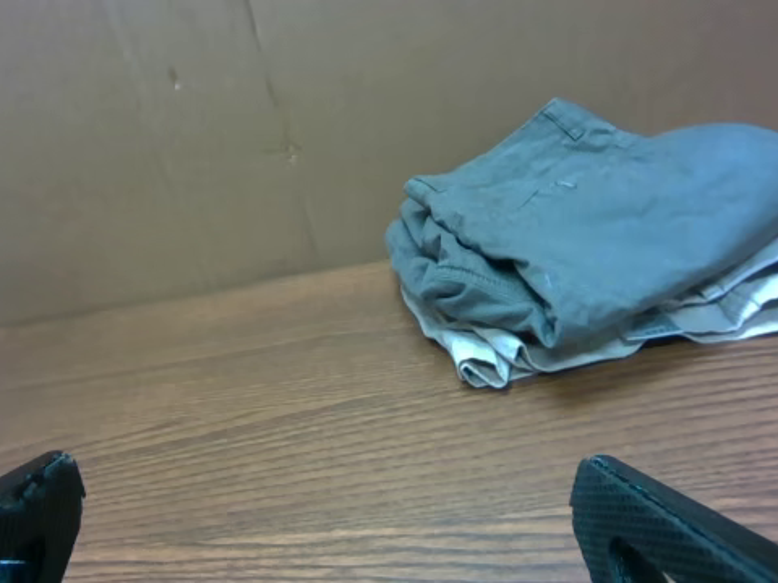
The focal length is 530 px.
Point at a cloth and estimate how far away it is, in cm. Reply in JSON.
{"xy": [548, 240], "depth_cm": 37.4}
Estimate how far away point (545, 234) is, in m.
0.384
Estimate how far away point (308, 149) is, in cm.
59.9
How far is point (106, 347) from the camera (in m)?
0.598
